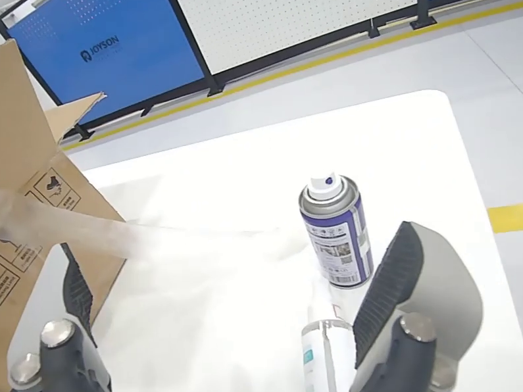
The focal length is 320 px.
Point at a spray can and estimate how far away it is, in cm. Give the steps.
Position in the image: (330, 200)
Edges: (310, 236), (365, 225)
Apparent size = √((365 − 310)² + (236 − 225)²) = 56 px
Actual size ≈ 4.0 cm
Distance from the camera = focal length × actual size / apparent size = 320 × 4.0 / 56 = 22.9 cm
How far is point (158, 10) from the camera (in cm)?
218.0
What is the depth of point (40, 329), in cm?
8.5
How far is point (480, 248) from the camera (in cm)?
24.9
